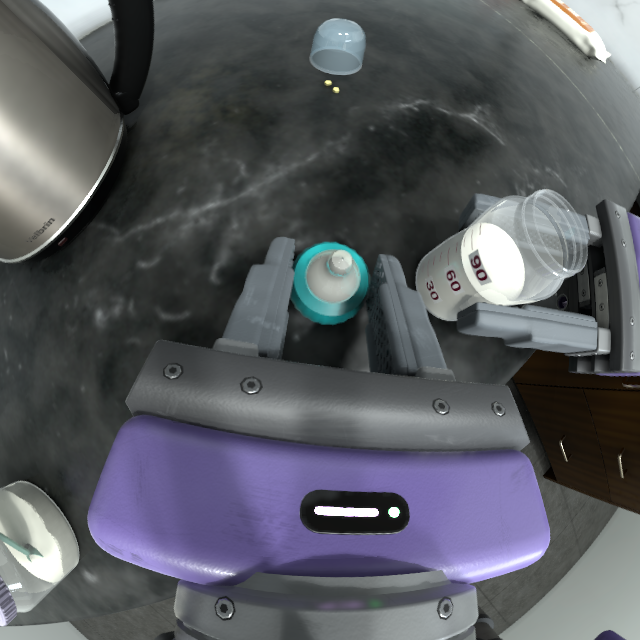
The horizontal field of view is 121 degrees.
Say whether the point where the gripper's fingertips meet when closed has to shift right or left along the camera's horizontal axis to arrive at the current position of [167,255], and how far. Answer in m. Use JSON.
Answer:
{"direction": "left", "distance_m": 0.099}

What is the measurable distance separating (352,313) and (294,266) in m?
0.04

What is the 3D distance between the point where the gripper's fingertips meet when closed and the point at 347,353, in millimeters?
49

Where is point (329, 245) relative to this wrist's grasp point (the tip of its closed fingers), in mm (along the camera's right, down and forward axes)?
(-1, -12, -1)

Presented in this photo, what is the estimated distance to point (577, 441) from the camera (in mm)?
685

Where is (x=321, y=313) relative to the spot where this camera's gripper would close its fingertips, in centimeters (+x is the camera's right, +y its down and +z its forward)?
(-0.6, 2.2, -0.6)

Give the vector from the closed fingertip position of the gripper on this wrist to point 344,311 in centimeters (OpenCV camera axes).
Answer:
(0.6, 2.1, -0.4)

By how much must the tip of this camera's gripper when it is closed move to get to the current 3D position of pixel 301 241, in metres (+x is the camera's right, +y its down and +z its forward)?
(-0.017, -0.021, 0.024)

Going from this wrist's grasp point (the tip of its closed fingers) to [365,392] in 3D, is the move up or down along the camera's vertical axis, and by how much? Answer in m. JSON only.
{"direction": "down", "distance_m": 0.041}

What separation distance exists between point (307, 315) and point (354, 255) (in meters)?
0.04

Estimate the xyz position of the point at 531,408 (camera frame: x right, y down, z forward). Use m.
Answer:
(0.752, 0.315, 0.869)

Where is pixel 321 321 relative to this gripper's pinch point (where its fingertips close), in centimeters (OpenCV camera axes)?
(-0.5, 2.6, 0.1)

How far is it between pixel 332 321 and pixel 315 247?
0.125ft

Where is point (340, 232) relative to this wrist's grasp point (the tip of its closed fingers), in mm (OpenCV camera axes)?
(6, -28, 28)

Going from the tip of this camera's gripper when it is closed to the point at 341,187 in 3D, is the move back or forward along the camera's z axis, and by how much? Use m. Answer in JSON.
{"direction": "forward", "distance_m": 0.032}

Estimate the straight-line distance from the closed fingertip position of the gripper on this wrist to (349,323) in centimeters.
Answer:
3.6

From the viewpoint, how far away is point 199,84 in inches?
7.27

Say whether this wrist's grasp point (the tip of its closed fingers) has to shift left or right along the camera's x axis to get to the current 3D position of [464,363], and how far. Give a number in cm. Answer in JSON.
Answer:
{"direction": "right", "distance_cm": 8.6}

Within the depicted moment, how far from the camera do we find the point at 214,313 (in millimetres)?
166

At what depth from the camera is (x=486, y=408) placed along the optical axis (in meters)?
0.07
